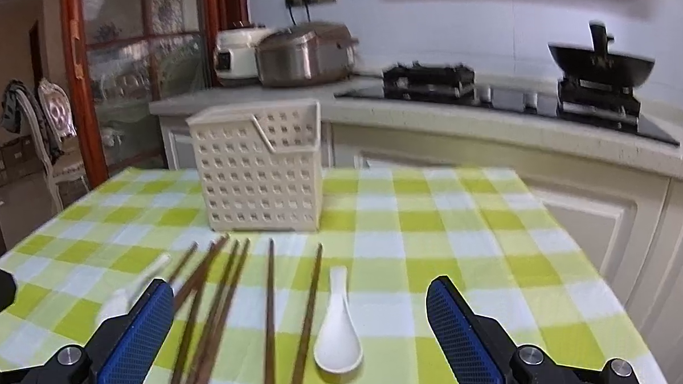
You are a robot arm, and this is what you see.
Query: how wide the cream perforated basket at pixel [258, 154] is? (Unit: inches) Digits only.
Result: 5.8
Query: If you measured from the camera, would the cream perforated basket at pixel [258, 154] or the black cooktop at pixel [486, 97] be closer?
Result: cream perforated basket
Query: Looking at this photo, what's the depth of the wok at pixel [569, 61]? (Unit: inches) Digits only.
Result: 23.1
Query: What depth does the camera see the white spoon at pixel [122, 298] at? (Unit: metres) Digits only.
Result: 0.299
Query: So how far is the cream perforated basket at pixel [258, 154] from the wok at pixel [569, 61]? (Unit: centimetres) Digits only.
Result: 72.9
